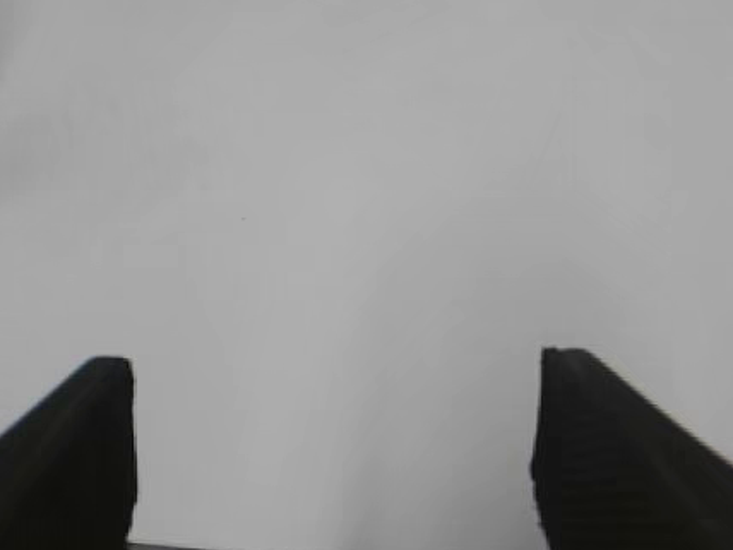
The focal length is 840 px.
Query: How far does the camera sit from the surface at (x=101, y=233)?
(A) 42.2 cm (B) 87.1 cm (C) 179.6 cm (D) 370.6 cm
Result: A
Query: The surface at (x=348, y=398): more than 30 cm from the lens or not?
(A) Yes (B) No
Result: A
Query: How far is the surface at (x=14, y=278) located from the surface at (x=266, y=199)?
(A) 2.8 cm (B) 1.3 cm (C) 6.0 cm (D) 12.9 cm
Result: D
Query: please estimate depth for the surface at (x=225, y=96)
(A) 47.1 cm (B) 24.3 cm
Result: A
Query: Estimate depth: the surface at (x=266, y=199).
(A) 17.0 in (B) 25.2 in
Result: A
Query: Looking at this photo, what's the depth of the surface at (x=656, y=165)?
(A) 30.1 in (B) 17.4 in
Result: B
